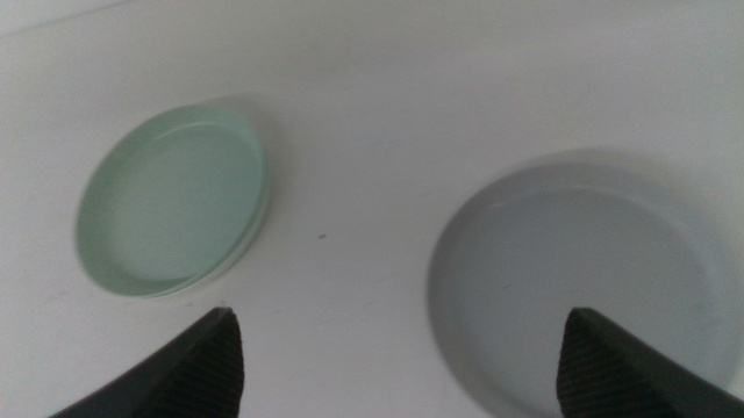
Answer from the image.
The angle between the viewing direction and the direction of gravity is 32°.
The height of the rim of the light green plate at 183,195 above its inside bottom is 0.7 inches.
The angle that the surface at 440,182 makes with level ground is 0°.
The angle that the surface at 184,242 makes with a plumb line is 88°.
